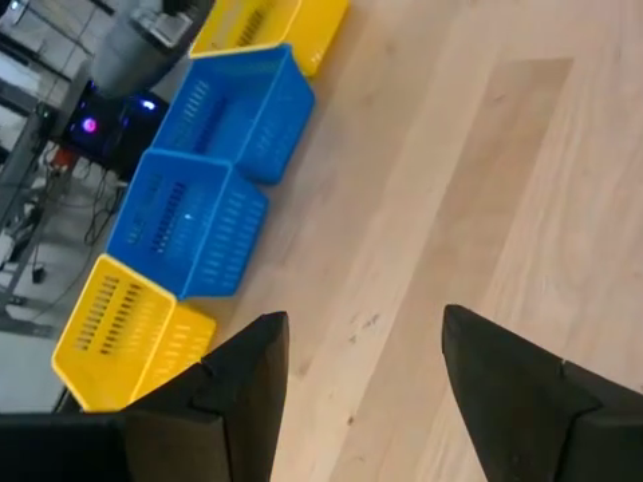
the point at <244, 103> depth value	0.450 m
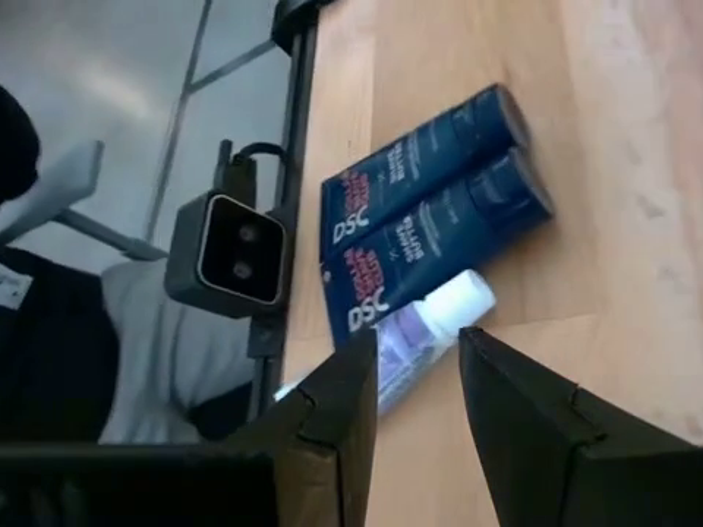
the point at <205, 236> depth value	0.198 m
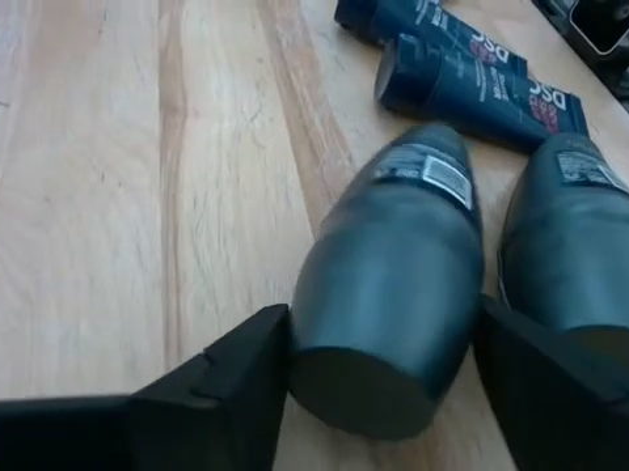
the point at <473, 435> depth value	0.114 m
